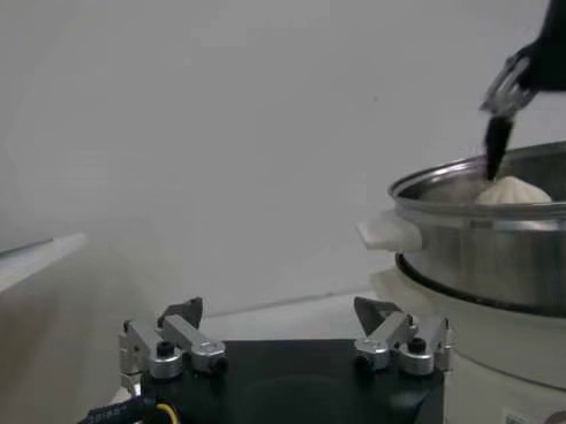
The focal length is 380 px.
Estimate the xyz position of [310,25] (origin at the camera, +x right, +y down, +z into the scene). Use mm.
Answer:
(43, -297, 608)

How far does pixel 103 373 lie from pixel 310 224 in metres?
0.51

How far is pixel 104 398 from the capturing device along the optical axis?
2.414 feet

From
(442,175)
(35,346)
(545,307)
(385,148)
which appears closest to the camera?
(545,307)

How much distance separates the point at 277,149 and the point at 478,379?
44.8 cm

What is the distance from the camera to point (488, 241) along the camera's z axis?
0.26 m

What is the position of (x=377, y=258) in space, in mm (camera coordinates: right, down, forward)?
(166, 83, 683)

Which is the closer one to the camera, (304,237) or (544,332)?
(544,332)

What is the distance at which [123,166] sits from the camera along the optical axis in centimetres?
64.9

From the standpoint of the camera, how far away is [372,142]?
2.107ft

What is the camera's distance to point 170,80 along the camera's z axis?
623 millimetres

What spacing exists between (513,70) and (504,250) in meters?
0.19

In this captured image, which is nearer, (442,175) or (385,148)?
(442,175)

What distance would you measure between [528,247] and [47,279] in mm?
753

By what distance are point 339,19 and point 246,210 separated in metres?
0.34

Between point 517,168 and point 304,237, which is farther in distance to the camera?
point 304,237

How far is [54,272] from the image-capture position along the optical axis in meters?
0.68

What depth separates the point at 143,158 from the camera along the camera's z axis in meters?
0.65

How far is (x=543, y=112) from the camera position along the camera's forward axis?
629 millimetres

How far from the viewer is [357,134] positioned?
2.098 ft

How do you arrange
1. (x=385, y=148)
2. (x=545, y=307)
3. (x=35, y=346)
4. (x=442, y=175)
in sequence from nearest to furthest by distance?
(x=545, y=307), (x=442, y=175), (x=385, y=148), (x=35, y=346)

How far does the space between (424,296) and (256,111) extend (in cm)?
42.4

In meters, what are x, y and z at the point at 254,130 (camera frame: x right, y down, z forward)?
(-0.050, -0.137, 0.638)
